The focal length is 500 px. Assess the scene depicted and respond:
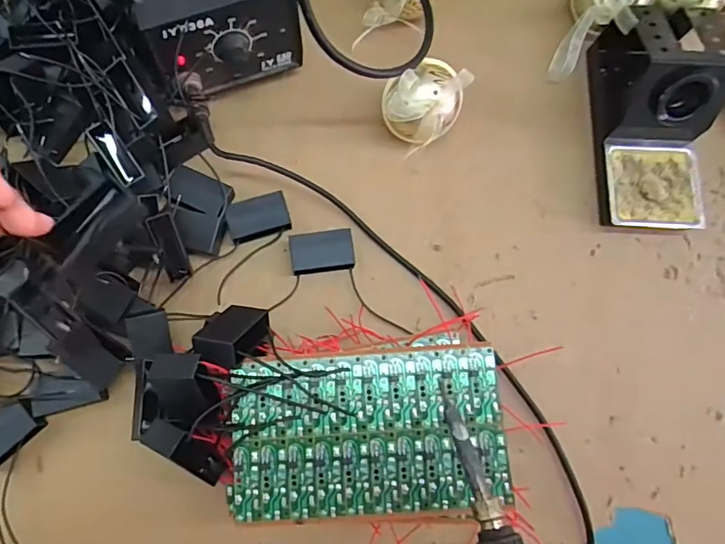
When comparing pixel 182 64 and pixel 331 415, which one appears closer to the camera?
pixel 331 415

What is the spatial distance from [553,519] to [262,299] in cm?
26.0

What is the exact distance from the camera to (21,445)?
1.081 ft

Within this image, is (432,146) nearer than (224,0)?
No

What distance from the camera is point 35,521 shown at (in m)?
0.322

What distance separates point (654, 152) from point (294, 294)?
0.999 ft

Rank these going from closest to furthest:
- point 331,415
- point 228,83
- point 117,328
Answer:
1. point 331,415
2. point 117,328
3. point 228,83

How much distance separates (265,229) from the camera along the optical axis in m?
0.384

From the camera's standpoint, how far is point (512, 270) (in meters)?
0.410

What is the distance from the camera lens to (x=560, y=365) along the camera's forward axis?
15.42 inches

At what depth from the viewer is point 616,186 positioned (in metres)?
0.415

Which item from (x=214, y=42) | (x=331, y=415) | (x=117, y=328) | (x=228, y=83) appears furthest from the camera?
(x=228, y=83)

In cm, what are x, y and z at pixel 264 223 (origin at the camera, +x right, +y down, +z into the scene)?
(-7.8, -3.7, 38.4)

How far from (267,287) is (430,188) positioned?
0.501ft

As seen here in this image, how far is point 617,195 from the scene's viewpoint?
0.412 metres

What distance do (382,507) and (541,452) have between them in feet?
0.477

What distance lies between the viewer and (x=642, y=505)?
0.374m

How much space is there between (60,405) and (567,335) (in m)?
0.376

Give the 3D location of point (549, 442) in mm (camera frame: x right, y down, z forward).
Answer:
(131, 122, 374)

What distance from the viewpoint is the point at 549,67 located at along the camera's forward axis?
1.479ft

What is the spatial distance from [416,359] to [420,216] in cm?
14.3

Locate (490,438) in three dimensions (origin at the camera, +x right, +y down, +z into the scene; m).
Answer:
(0.073, 0.097, 0.301)

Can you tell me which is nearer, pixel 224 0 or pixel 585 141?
pixel 224 0
